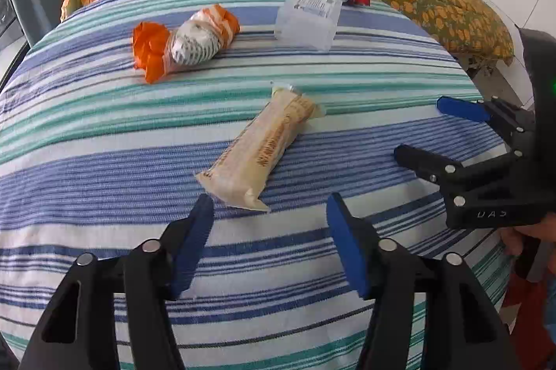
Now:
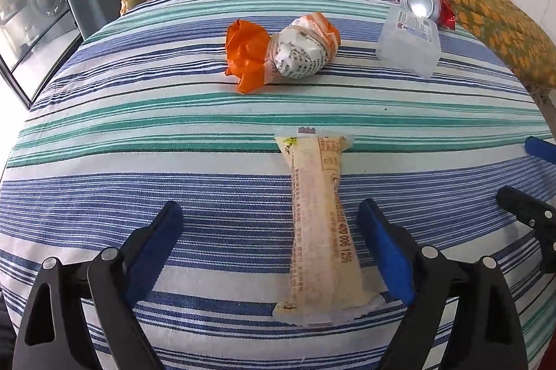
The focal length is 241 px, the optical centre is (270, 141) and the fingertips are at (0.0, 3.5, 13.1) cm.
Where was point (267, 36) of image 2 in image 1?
[167, 32]
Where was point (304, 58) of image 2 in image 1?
[194, 47]
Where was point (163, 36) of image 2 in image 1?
[92, 41]
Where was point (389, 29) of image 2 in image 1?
[285, 11]
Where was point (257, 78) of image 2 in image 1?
[158, 69]
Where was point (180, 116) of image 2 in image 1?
[101, 108]
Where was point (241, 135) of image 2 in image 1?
[145, 117]
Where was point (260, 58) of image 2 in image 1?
[160, 52]
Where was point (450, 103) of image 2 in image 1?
[349, 72]
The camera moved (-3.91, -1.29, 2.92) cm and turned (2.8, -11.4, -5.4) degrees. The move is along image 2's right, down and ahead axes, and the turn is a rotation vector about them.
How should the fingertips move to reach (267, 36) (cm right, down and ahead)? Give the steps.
Same point in image 1: (167, 32)
Lens distortion: too large to triangulate
Depth ≈ 16.1 cm
Right of the camera ≈ -0.2 cm
Down from the camera ≈ -7.6 cm
From the fingertips = (right, down, depth) - fingertips = (-0.2, -7.6, 16.1) - (0.0, 3.5, 13.1) = (-0.2, -11.1, 3.0) cm
Would the fingertips close on that exact spot? no
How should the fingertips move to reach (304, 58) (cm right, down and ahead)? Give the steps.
Same point in image 1: (194, 47)
Lens distortion: too large to triangulate
Depth ≈ 15.4 cm
Right of the camera ≈ 2.2 cm
Down from the camera ≈ -5.6 cm
From the fingertips = (right, down, depth) - fingertips = (2.2, -5.6, 15.4) - (0.0, 3.5, 13.1) = (2.2, -9.1, 2.3) cm
Would the fingertips close on that exact spot? no
